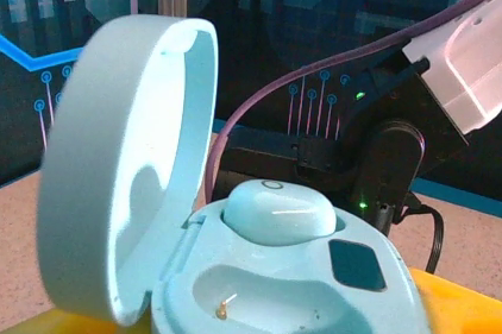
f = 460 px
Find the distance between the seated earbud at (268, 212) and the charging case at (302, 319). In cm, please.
I'd say 2.3 centimetres.
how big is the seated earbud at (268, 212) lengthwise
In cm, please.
2.2 centimetres end to end.
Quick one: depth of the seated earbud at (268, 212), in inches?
Maybe 3.5 inches.
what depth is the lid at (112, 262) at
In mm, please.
Somewhere near 59 millimetres.
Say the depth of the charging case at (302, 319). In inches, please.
Roughly 2.8 inches from the viewpoint.
